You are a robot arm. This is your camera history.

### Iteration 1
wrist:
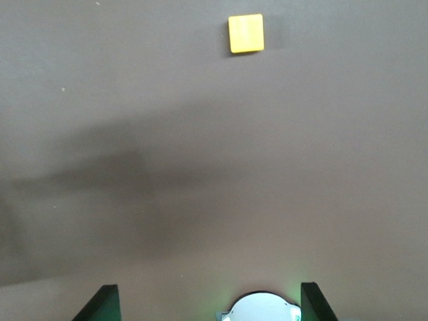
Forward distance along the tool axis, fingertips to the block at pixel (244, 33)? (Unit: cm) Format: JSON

{"value_cm": 33}


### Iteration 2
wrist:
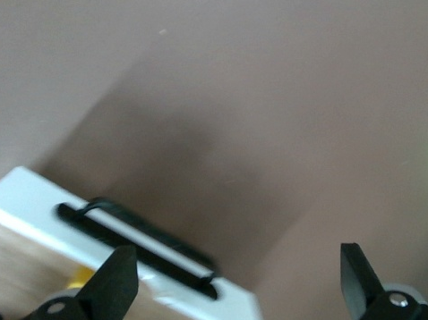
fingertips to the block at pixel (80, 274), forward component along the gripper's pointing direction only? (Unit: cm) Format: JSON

{"value_cm": 16}

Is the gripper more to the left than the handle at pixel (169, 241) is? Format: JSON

{"value": false}

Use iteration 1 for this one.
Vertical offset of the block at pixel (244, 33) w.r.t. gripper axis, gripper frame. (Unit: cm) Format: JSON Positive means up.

{"up_cm": 24}

